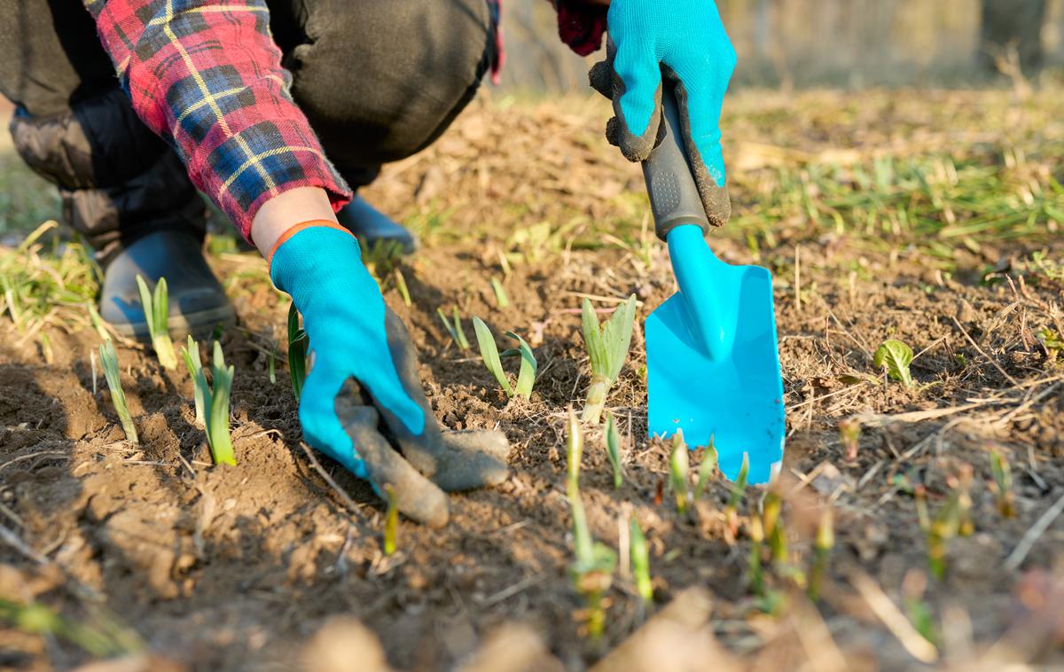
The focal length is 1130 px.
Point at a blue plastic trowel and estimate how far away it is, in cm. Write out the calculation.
Position in the image: (709, 330)
Opposite edges: (665, 87), (751, 480)
Span in pixels = sqrt((751 - 665)^2 + (480 - 87)^2) = 402 px
Real span: about 30.2 cm
Depth = focal length * real span / span in pixels = 1130 * 30.2 / 402 = 84.9 cm
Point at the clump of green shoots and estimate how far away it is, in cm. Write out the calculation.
Position in the image: (583, 543)
Opposite edges: (570, 409), (600, 636)
Span in pixels = sqrt((600 - 570)^2 + (636 - 409)^2) = 229 px
Real span: about 12.7 cm
Depth = focal length * real span / span in pixels = 1130 * 12.7 / 229 = 62.7 cm
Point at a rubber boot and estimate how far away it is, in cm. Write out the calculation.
Position in the image: (180, 283)
Opposite edges: (103, 276), (228, 299)
Span in pixels = sqrt((228 - 103)^2 + (299 - 276)^2) = 127 px
Real span: about 12.5 cm
Depth = focal length * real span / span in pixels = 1130 * 12.5 / 127 = 111.2 cm
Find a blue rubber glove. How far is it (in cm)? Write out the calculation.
Position in the image: (340, 336)
Opposite edges: (313, 225), (368, 476)
Span in pixels = sqrt((368 - 313)^2 + (476 - 225)^2) = 257 px
Real span: about 17.4 cm
Depth = focal length * real span / span in pixels = 1130 * 17.4 / 257 = 76.5 cm
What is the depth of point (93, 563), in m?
0.700
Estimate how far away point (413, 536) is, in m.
0.729
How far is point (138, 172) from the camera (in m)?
1.161
